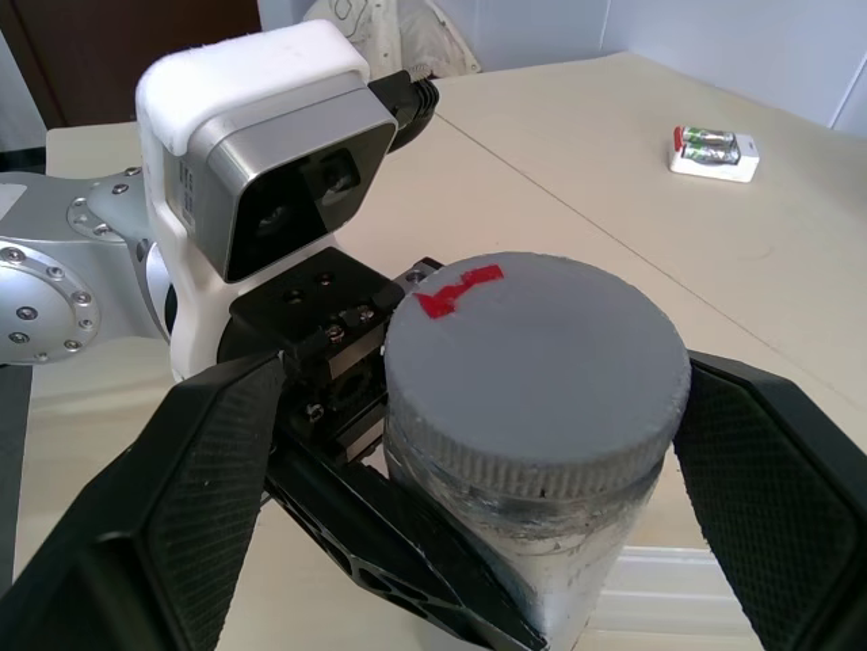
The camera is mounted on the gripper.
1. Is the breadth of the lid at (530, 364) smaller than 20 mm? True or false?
False.
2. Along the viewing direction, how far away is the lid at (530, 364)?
Roughly 8.2 cm.
